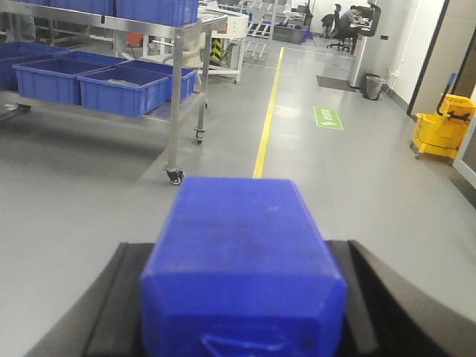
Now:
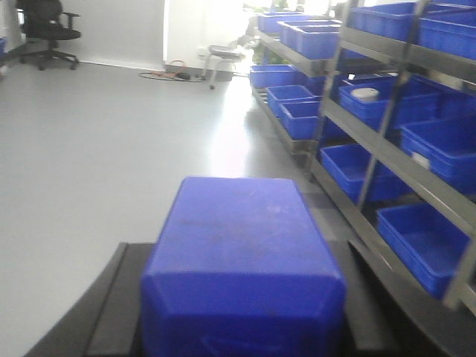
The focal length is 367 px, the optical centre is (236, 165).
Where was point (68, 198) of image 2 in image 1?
[71, 195]
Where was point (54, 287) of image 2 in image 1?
[59, 281]
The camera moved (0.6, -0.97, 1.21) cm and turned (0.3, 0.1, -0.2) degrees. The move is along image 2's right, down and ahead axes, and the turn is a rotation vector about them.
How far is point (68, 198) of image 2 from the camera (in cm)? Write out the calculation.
Match in image 1: (71, 195)
Lens distortion: small
Corrected for the turn = (71, 195) rotated by (-0.3, -0.1, 0.2) degrees = (70, 196)
Disparity in x = 70 - 68 = 2 px, too small to triangulate
Depth ≈ 186.0 cm
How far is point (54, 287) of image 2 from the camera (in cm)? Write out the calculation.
Match in image 1: (59, 281)
Lens distortion: small
Corrected for the turn = (59, 281) rotated by (-0.3, -0.1, 0.2) degrees = (58, 283)
Disparity in x = 58 - 54 = 4 px, too small to triangulate
Depth ≈ 134.1 cm
